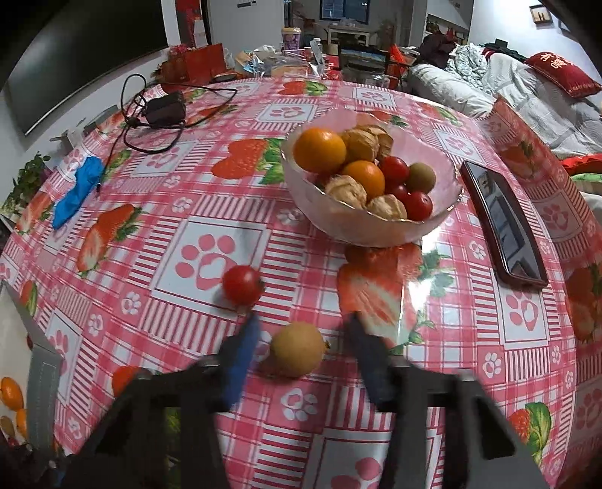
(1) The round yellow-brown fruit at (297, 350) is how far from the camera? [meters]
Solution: 0.097
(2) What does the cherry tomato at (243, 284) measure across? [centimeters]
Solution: 2.4
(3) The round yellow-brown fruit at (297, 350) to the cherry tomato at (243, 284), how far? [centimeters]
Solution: 4.6
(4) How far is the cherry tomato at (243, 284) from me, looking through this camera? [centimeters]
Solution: 12.0
